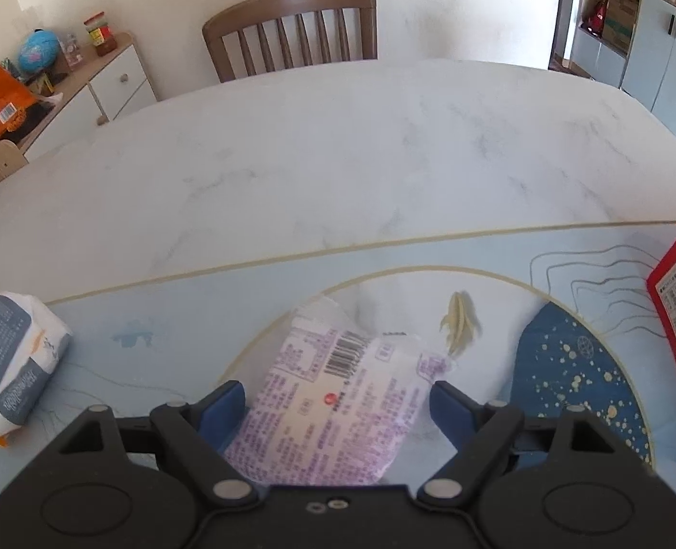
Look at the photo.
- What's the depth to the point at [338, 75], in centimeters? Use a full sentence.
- The point at [338, 75] lies at roughly 36.5 cm from the camera.
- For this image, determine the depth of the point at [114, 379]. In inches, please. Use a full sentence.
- The point at [114, 379] lies at roughly 7.1 in from the camera.
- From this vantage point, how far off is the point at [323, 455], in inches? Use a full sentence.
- The camera sees the point at [323, 455] at a depth of 4.3 in.
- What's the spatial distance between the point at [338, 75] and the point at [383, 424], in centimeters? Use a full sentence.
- The direct distance between the point at [338, 75] and the point at [383, 424] works out to 37.5 cm.
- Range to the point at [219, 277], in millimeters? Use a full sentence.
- The point at [219, 277] is at a depth of 216 mm.
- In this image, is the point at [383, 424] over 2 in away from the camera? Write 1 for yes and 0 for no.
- 1
